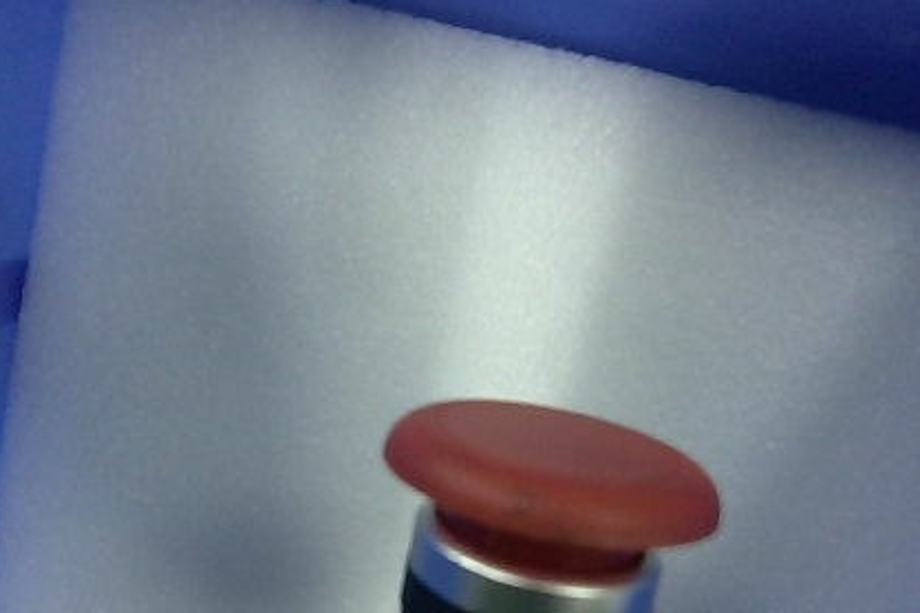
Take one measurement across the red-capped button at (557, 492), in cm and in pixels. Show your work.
Physical size ~ 4.2 cm
Edge pixels: (387, 458), (716, 524)
Size in pixels = sqrt((716 - 387)**2 + (524 - 458)**2) = 336 px
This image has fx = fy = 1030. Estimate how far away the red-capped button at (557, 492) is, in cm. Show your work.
Distance from the camera = focal length * physical size / size in pixels = 1030 * 4.2 / 336 = 12.9 cm
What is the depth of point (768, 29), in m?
0.156
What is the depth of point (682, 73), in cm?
17.0
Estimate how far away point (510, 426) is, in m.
0.139
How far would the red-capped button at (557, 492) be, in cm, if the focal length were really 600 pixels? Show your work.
Distance from the camera = focal length * physical size / size in pixels = 600 * 4.2 / 336 = 7.5 cm
